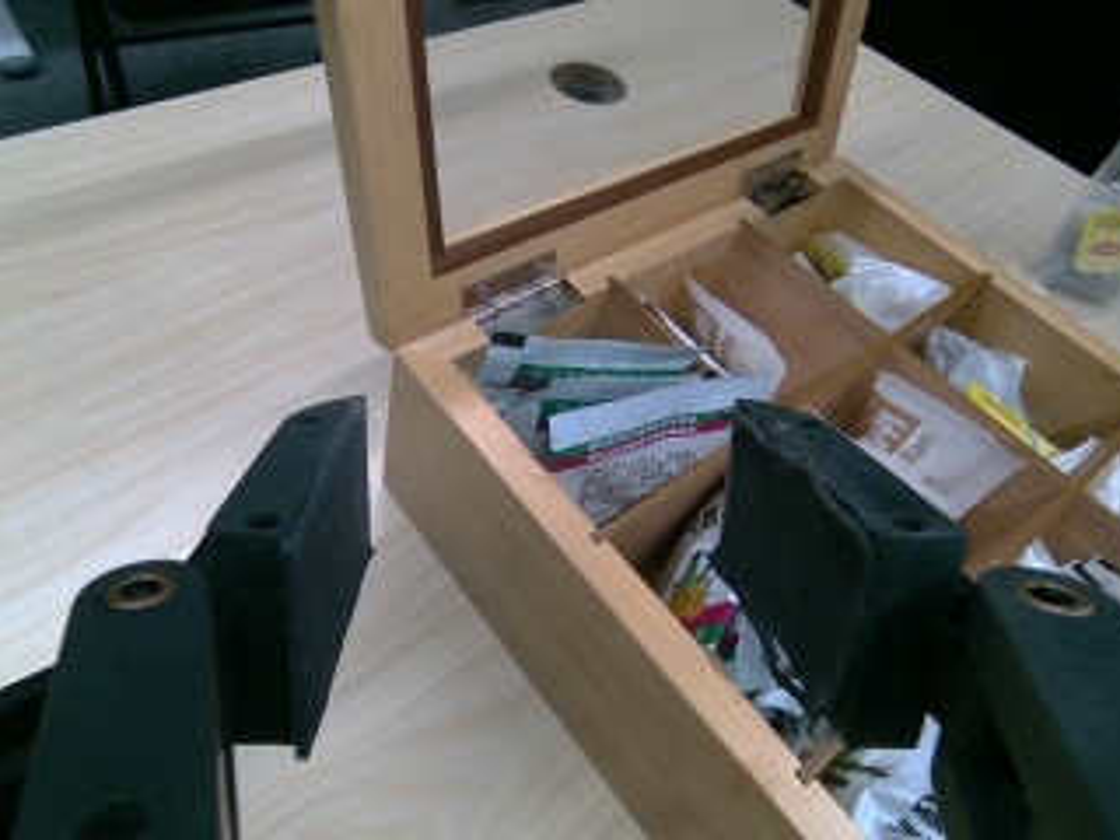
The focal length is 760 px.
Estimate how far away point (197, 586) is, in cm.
6.8
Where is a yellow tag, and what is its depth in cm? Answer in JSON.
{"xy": [1111, 236], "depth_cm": 38.0}
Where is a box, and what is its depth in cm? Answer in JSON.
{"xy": [701, 211], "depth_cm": 28.5}
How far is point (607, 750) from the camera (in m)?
0.220
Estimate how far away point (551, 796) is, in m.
0.226
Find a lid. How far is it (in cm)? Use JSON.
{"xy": [554, 131], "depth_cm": 44.0}
